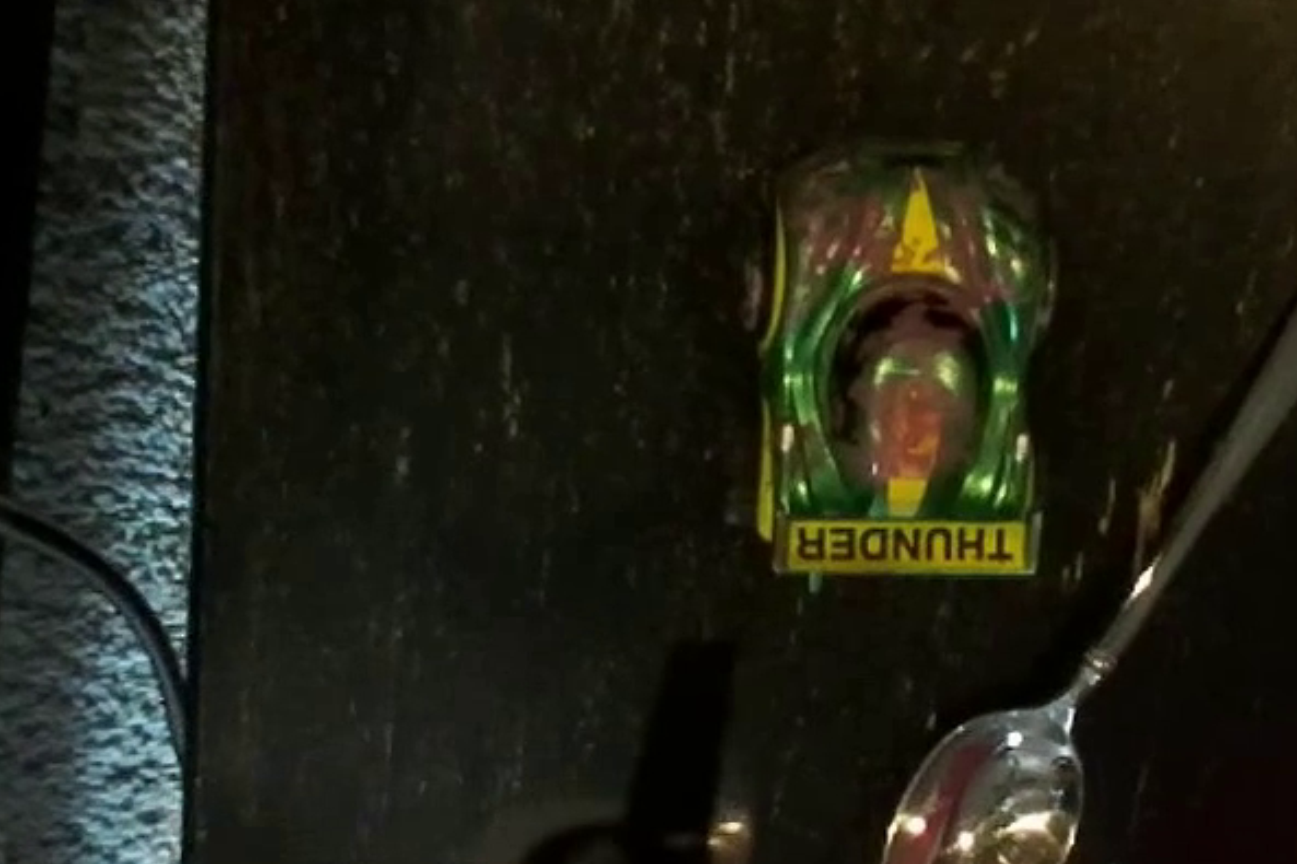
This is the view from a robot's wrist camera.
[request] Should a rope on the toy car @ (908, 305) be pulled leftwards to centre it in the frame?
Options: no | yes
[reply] yes
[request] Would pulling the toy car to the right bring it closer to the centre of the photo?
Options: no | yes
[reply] no
